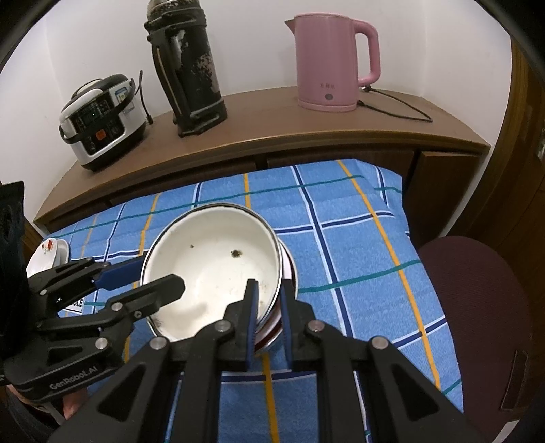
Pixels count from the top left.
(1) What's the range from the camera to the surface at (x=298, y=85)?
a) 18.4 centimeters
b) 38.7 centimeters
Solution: b
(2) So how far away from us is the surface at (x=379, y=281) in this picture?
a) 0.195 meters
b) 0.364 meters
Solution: a
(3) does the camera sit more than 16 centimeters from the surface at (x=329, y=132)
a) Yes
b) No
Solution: a
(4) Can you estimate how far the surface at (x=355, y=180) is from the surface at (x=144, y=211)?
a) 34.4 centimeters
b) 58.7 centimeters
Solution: a
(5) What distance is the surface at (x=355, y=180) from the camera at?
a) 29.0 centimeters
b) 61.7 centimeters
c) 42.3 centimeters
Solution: a
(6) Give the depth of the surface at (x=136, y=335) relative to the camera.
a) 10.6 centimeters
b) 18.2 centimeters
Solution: b
